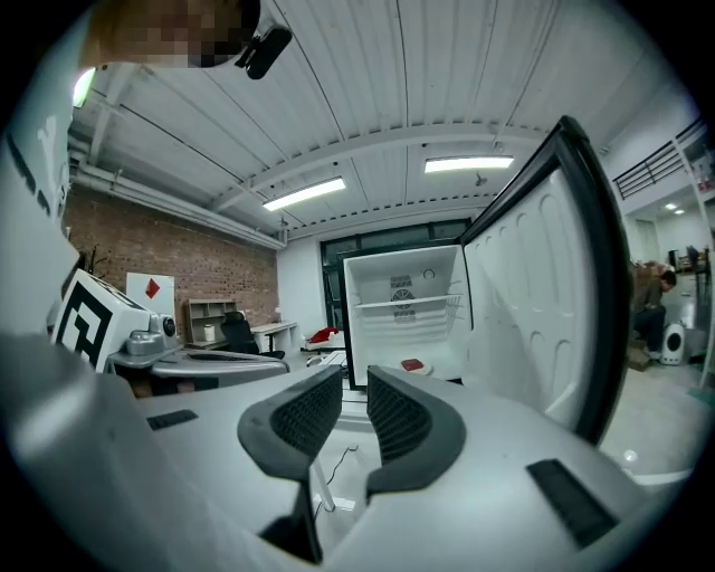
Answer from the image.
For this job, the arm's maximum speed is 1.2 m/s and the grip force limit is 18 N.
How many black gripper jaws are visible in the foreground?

Two black gripper jaws are visible in the foreground.

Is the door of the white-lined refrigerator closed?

No, the refrigerator door is standing open.

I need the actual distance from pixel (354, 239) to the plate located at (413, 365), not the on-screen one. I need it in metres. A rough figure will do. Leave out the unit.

3.5

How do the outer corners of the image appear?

The corners of the image are black, as is typical of a wide fisheye view.

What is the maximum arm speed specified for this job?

1.2 m/s

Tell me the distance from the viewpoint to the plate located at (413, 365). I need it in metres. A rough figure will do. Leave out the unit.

0.5

